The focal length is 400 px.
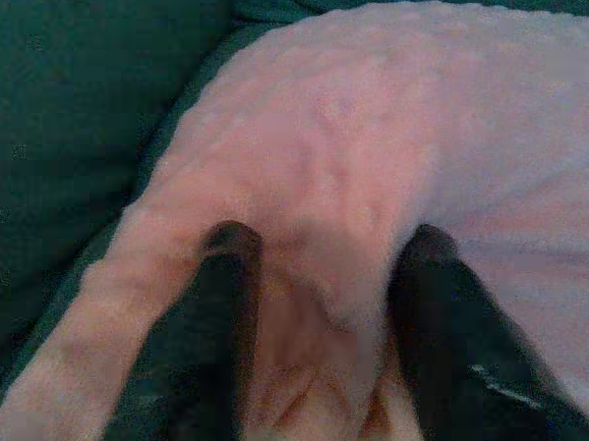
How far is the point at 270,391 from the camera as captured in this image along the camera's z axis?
8.4cm

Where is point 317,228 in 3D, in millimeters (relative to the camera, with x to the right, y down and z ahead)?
(6, 2, 99)

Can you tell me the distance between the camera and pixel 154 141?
8.73 inches

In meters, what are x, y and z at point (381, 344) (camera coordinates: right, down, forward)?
(0.018, 0.026, 0.084)

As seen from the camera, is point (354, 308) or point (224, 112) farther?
point (224, 112)

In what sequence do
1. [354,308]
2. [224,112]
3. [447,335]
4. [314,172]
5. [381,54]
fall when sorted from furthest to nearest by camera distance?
[224,112]
[381,54]
[314,172]
[354,308]
[447,335]

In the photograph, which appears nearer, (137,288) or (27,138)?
(137,288)

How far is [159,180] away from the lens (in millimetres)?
150

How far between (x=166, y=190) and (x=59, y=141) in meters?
0.064

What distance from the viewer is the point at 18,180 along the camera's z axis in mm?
143

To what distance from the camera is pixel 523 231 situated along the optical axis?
0.334 ft

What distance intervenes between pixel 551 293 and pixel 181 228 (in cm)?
9.6

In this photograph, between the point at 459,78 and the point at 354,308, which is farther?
the point at 459,78

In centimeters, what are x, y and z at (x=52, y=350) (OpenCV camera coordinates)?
(-5.5, 2.9, 8.9)

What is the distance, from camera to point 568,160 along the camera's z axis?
108mm

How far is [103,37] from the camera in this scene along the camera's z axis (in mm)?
191

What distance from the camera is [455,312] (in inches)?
2.56

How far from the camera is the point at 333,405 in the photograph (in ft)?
0.267

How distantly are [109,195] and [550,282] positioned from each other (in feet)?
0.575

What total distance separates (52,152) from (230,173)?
87 millimetres

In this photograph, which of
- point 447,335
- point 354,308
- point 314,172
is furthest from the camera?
point 314,172

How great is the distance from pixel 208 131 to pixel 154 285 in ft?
0.255

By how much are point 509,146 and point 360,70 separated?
0.051 m
